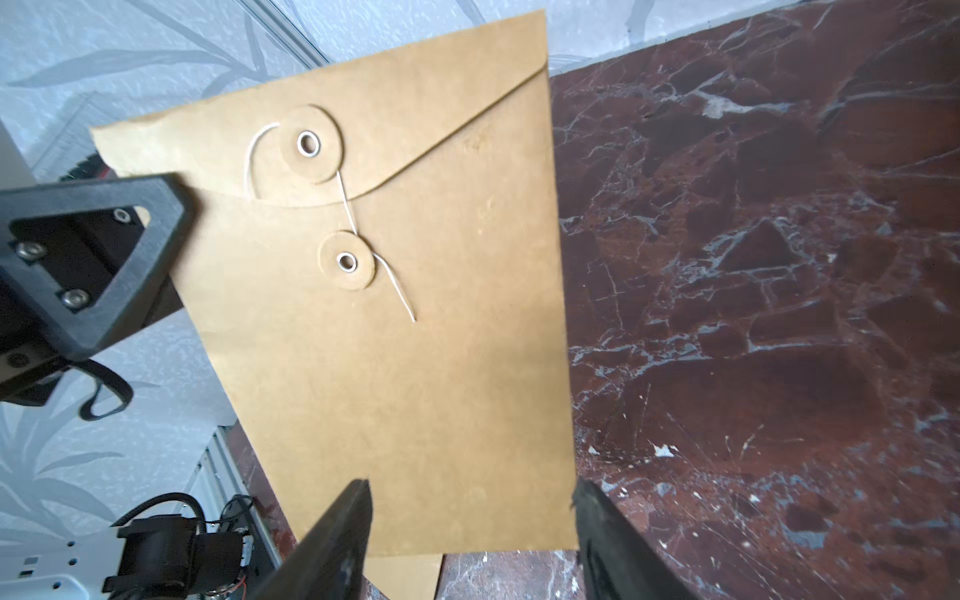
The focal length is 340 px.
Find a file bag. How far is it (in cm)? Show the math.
Position in the image: (395, 338)
Opposite edges: (316, 69), (444, 553)
Size in the image = sqrt((444 - 316)^2 + (553 - 69)^2) = 501 px
True size: about 22.6 cm
Depth = focal length * true size / size in the image = 340 * 22.6 / 501 = 15.3 cm
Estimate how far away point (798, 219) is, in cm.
24.7
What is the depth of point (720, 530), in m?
0.212
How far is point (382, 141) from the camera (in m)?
0.118
